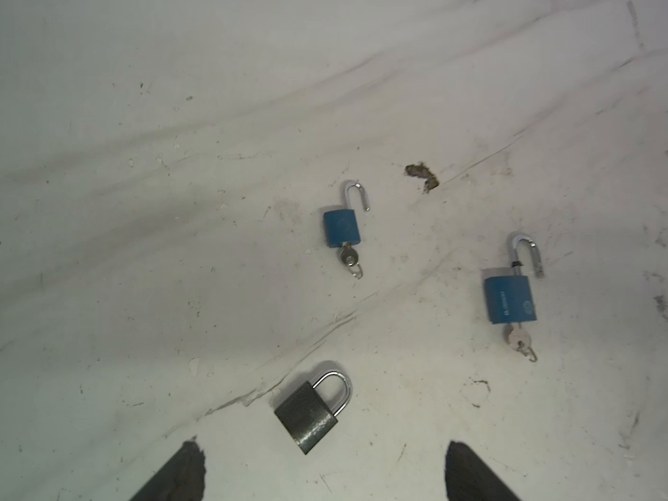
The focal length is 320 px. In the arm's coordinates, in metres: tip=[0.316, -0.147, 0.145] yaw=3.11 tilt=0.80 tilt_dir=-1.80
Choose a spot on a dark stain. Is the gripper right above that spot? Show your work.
Dark stain: pixel (418, 170)
Spot straight below the gripper: (290, 426)
Gap right in the picture ≈ 0.105 m
Gap up in the picture ≈ 0.188 m
Picture right, in the arm's axes = (cos(yaw), sin(yaw)) = (cos(3.11), sin(3.11)) = (-1.000, 0.032)
Picture up, in the arm's axes = (-sin(yaw), cos(yaw)) = (-0.032, -1.000)
Move = gap right × picture right + gap up × picture up = 0.105 × (-1.000, 0.032) + 0.188 × (-0.032, -1.000) = (-0.111, -0.185) m
New position = tip + move = (0.316, -0.147) + (-0.111, -0.185) = (0.205, -0.332) m
Distance to move = √((-0.111)² + (-0.185)²) = 0.216 m
Lined up (within 0.02 m)? 0.216 ≥ 0.02, so no
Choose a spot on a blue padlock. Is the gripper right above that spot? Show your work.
Blue padlock: pixel (342, 230)
Spot straight below the gripper: (290, 426)
Gap right in the picture ≈ 0.034 m
Gap up in the picture ≈ 0.126 m
Picture right, in the arm's axes = (cos(yaw), sin(yaw)) = (cos(3.11), sin(3.11)) = (-1.000, 0.032)
Picture up, in the arm's axes = (-sin(yaw), cos(yaw)) = (-0.032, -1.000)
Move = gap right × picture right + gap up × picture up = 0.034 × (-1.000, 0.032) + 0.126 × (-0.032, -1.000) = (-0.038, -0.125) m
New position = tip + move = (0.316, -0.147) + (-0.038, -0.125) = (0.278, -0.272) m
Distance to move = √((-0.038)² + (-0.125)²) = 0.131 m
Lined up (within 0.02 m)? 0.131 ≥ 0.02, so no
